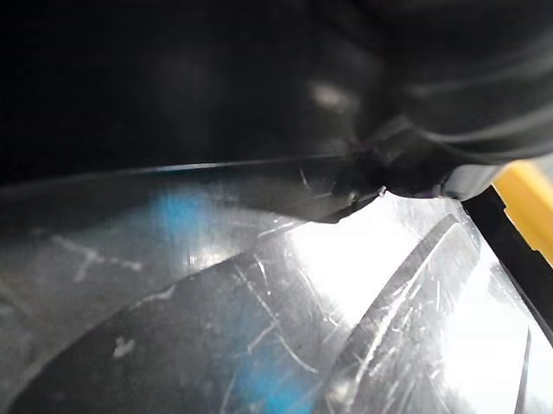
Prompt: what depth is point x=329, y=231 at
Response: It's about 9.7 cm away.

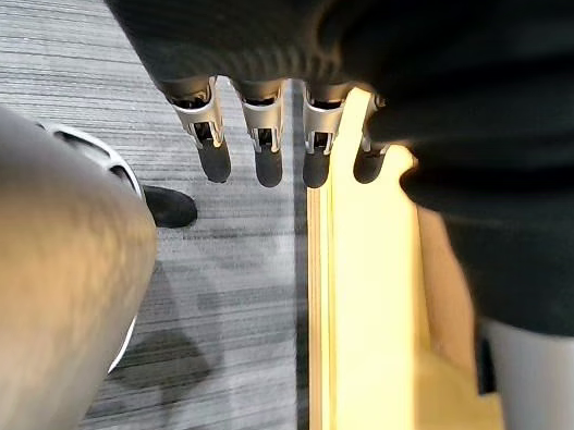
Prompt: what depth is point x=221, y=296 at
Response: It's about 55.0 cm away.

